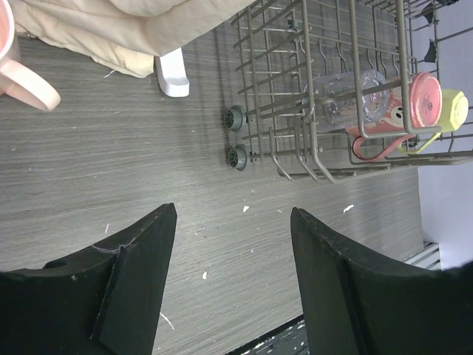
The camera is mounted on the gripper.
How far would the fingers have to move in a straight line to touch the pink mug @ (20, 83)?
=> 19.0 centimeters
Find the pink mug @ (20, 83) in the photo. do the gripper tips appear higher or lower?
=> lower
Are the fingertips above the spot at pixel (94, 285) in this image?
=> yes
